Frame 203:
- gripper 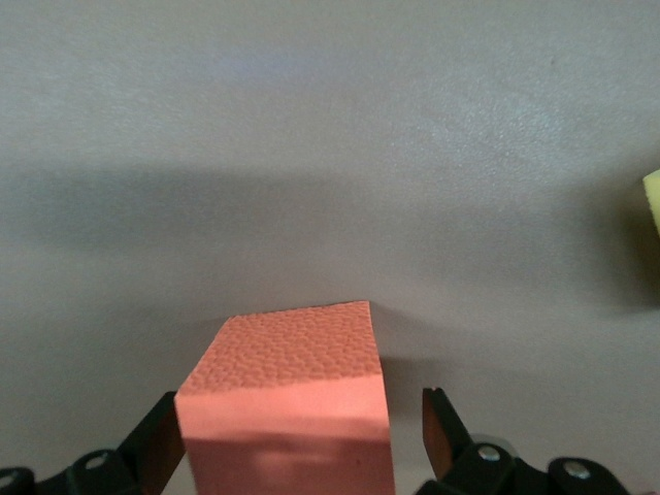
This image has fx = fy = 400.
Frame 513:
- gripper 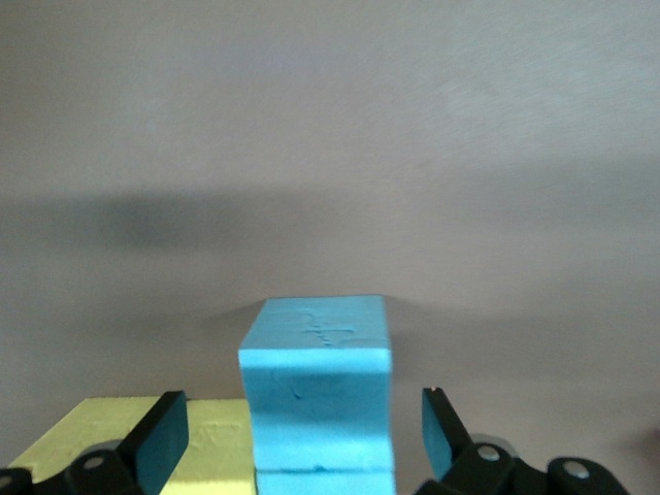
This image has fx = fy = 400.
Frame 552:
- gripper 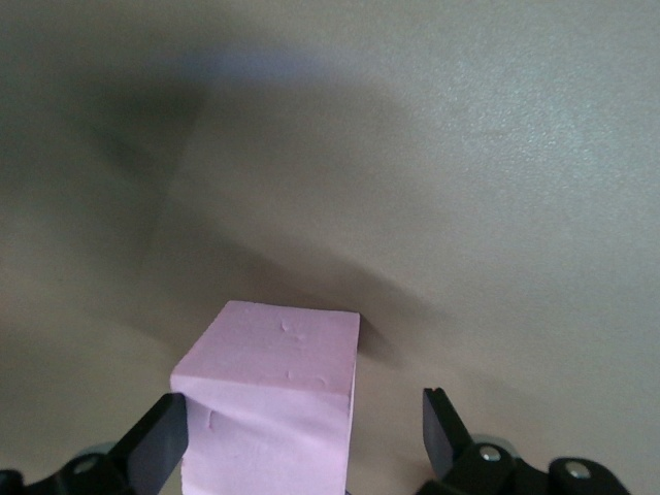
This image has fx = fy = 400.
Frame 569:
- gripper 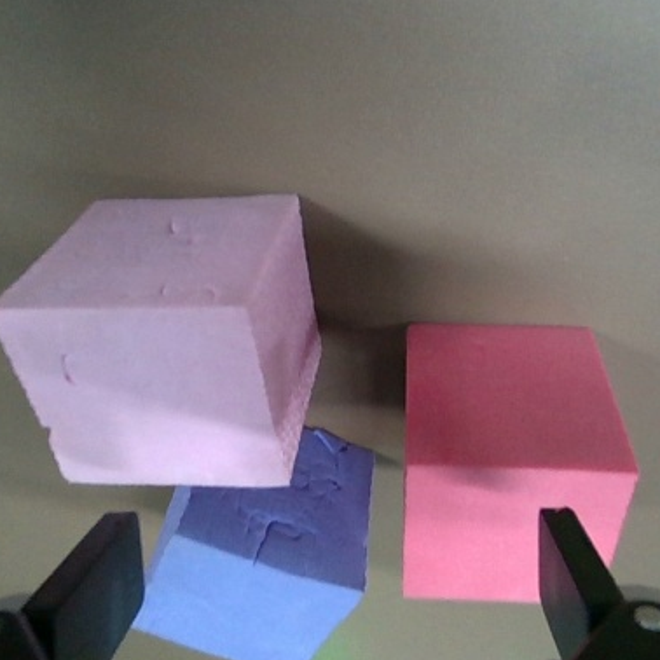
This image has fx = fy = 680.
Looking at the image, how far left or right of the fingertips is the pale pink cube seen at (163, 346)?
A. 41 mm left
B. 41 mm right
A
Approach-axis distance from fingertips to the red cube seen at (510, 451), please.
9 mm.
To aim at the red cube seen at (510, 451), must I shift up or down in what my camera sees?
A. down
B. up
B
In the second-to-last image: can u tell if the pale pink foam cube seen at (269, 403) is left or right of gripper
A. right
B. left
B
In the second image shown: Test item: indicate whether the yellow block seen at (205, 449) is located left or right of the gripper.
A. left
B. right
A
